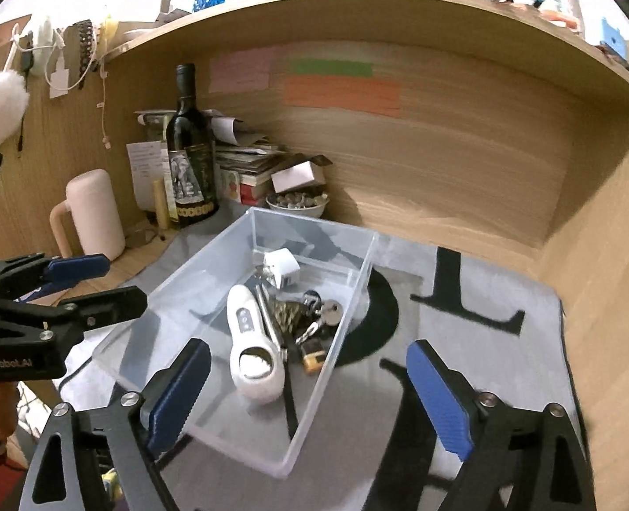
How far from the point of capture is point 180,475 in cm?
13.0

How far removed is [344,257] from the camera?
32.4cm

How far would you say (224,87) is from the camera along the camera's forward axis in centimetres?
45.7

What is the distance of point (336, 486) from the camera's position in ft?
0.457

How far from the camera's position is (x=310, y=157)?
478 mm

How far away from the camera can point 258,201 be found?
0.447 m

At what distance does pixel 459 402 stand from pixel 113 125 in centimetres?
57.3

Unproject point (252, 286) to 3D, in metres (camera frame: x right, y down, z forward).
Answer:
(-0.075, 0.037, 0.320)

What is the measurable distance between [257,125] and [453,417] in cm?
53.8

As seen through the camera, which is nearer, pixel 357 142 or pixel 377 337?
pixel 377 337

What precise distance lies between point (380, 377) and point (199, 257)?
0.207 m

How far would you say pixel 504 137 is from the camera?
32.6 cm

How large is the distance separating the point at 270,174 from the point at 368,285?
254 millimetres

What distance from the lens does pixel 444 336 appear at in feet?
0.880

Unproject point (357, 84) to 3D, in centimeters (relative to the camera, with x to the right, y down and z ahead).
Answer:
(7.2, -28.5, 38.1)

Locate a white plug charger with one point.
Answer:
(282, 267)

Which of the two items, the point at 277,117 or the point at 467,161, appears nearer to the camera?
the point at 467,161

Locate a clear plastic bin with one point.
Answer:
[209, 262]

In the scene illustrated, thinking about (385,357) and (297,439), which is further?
(385,357)
